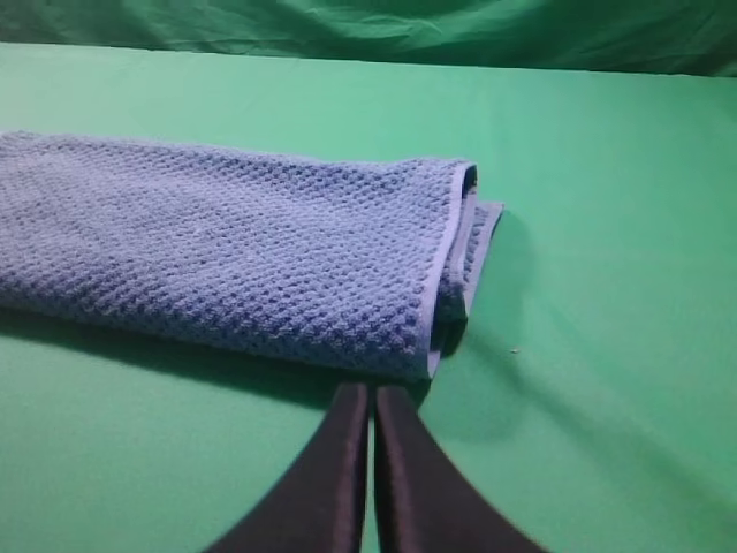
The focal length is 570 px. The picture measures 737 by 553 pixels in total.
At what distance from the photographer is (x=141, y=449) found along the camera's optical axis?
0.893 feet

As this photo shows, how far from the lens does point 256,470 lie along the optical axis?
0.852 feet

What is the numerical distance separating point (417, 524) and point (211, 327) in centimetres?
24.8

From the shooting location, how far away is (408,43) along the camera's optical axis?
0.709 meters

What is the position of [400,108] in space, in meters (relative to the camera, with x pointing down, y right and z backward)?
(-0.157, 0.034, -0.580)

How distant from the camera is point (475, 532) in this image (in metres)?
0.070

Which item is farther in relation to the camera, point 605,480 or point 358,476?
point 605,480

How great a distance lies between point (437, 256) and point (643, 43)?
19.14 inches

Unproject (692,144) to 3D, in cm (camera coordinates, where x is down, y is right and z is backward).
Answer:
(-10.0, 27.4, -48.3)

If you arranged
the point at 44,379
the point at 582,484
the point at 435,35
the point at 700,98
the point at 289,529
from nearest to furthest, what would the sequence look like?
the point at 289,529 → the point at 582,484 → the point at 44,379 → the point at 700,98 → the point at 435,35

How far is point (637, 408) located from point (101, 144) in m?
0.426

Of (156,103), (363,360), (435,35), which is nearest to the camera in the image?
(363,360)

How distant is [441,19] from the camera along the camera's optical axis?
687mm

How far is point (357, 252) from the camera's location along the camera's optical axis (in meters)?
0.336

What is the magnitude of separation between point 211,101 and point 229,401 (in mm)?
425

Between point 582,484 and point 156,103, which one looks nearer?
point 582,484

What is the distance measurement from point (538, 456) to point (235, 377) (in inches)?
6.16

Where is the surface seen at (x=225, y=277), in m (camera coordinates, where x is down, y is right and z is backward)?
(0.008, -0.080, -0.321)

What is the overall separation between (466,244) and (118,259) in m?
0.206

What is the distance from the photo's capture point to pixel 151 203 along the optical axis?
39.3cm

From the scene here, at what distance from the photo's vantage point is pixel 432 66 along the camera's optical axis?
2.231 ft

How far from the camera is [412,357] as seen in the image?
274 millimetres

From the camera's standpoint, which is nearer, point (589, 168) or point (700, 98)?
point (589, 168)
